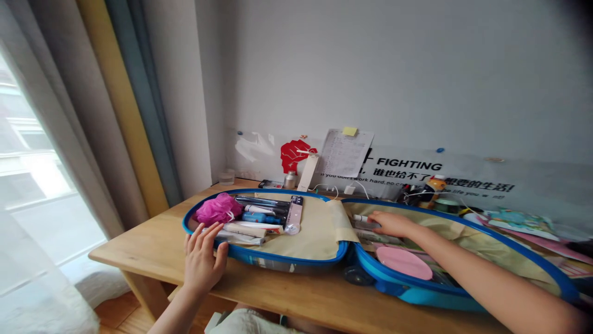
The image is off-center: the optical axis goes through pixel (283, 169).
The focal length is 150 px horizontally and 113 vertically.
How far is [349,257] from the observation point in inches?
13.59

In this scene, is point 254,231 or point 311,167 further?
point 311,167

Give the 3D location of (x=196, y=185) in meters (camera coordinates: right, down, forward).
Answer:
(-0.461, 0.110, 0.775)

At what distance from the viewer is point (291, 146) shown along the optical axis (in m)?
0.769

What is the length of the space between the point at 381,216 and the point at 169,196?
2.979ft

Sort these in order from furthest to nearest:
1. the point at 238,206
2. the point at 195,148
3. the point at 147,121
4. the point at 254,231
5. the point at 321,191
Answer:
1. the point at 321,191
2. the point at 195,148
3. the point at 147,121
4. the point at 238,206
5. the point at 254,231

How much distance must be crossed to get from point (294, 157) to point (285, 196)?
33.3 cm

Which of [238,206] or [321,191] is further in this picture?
[321,191]

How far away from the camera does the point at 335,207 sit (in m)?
0.458

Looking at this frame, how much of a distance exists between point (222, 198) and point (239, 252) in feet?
0.670

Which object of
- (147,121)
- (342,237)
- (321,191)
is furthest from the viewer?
(321,191)

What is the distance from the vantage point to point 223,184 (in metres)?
0.818

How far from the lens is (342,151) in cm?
73.4

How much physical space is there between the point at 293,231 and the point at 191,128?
68.0 cm

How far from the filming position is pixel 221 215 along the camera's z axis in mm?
408

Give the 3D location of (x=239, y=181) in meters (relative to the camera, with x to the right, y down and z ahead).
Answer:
(-0.273, 0.094, 0.908)

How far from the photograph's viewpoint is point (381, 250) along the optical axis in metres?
0.353

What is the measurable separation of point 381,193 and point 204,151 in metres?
0.949

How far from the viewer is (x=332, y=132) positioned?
684mm

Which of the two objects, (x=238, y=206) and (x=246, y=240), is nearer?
(x=246, y=240)

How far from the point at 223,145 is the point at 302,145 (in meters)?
0.427

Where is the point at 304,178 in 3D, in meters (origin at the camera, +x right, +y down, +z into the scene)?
(0.114, 0.063, 0.773)

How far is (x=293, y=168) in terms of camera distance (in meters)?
0.828
